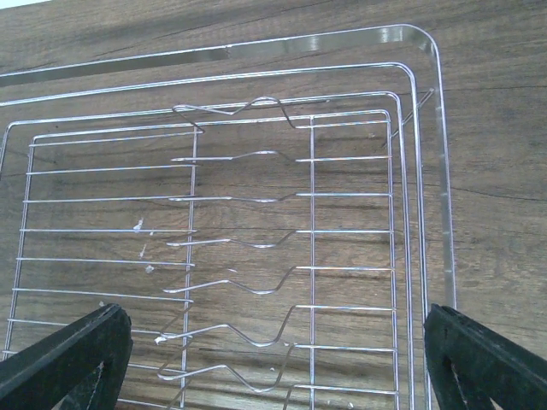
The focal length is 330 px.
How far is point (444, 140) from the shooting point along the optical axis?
184 millimetres

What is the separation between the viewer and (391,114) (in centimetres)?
30.0

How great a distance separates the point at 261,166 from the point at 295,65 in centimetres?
10.7

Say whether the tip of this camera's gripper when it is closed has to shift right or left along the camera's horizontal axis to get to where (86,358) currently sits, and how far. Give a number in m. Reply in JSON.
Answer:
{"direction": "left", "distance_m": 0.043}

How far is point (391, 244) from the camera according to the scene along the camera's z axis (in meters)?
0.281

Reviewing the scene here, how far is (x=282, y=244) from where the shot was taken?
1.002 feet

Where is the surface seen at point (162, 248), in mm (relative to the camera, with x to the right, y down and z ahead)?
(-109, 44, 332)

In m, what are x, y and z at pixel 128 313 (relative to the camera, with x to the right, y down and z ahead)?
(-0.142, 0.108, 0.329)

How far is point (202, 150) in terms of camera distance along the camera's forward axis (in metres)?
0.338

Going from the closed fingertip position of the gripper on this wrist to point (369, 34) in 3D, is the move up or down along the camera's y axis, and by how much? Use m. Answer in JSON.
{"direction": "up", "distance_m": 0.138}

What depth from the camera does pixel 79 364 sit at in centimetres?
7.1

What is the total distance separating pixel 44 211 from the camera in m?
0.371

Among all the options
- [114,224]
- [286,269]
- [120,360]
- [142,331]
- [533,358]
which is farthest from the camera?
[114,224]

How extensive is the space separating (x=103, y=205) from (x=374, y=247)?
27.9 centimetres

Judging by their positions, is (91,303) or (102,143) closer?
(91,303)

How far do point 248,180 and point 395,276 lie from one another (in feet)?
0.516

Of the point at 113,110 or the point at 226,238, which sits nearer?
the point at 226,238

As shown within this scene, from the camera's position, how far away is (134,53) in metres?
0.377

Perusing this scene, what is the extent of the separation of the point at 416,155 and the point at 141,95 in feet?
0.962

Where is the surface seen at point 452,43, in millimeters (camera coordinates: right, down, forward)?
(163, -145, 298)

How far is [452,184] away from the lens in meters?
0.280

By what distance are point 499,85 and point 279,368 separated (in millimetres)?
310

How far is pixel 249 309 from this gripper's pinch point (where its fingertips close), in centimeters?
21.8

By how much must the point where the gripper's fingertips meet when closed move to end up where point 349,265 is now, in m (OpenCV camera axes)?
(0.066, 0.018, 0.194)

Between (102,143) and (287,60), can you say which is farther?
(102,143)

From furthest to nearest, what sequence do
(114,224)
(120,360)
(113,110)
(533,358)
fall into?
(113,110) → (114,224) → (120,360) → (533,358)

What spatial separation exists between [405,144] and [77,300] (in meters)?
0.359
